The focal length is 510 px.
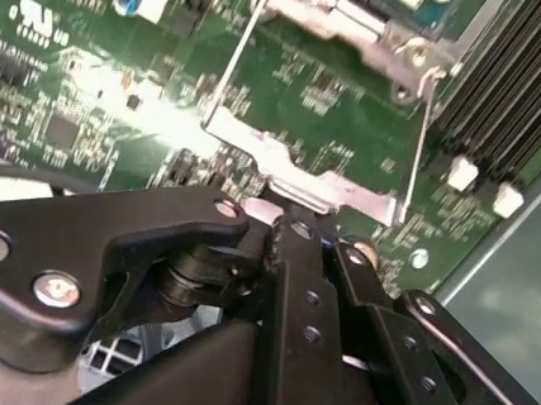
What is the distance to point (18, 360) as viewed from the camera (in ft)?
0.212

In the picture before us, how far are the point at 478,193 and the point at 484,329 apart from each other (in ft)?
0.172

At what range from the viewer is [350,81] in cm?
17.6

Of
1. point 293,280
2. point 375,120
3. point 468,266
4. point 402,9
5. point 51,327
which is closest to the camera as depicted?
point 51,327

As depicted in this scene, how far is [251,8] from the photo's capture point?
16.5 cm

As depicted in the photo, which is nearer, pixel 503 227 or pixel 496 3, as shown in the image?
pixel 496 3

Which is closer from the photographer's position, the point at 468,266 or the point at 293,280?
the point at 293,280

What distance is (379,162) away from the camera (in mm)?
189

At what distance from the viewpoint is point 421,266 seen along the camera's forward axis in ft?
0.676

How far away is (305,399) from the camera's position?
0.067m

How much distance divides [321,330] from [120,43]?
0.425 ft

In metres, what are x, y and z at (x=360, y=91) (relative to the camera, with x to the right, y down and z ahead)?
(0.031, -0.039, 0.178)

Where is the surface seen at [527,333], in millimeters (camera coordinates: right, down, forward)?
(93, 47, 180)

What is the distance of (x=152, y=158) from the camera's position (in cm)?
18.9

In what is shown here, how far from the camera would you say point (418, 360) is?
0.294 feet

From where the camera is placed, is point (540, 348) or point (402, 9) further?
point (540, 348)

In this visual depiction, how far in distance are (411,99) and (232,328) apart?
122mm

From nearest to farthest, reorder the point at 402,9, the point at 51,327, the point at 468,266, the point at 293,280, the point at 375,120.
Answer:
the point at 51,327 < the point at 293,280 < the point at 402,9 < the point at 375,120 < the point at 468,266

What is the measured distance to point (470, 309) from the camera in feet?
0.634

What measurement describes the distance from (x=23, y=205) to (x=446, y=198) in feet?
0.516

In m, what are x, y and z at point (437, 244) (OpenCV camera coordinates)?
(0.067, 0.017, 0.204)

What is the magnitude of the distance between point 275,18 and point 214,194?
78mm

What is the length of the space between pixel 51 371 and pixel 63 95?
5.33 inches
